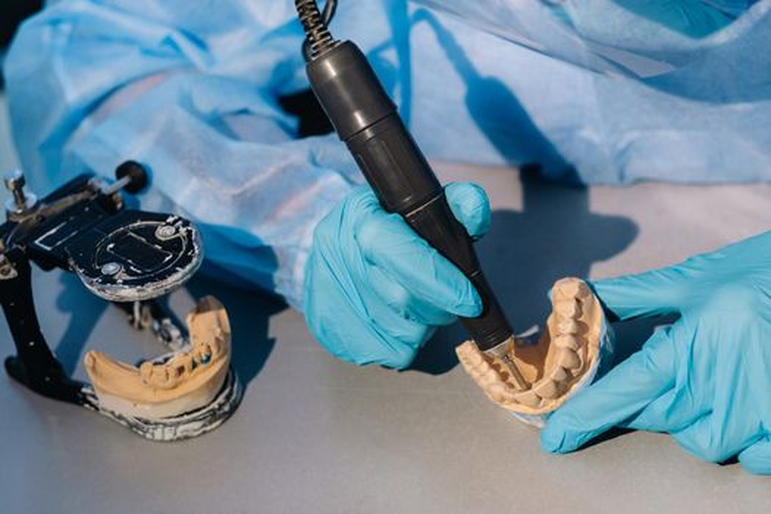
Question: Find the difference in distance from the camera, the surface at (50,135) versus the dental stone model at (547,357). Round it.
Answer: Approximately 15 centimetres

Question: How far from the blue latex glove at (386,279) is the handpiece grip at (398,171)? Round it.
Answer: Approximately 6 centimetres

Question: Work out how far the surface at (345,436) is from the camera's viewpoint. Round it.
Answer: Approximately 66 centimetres

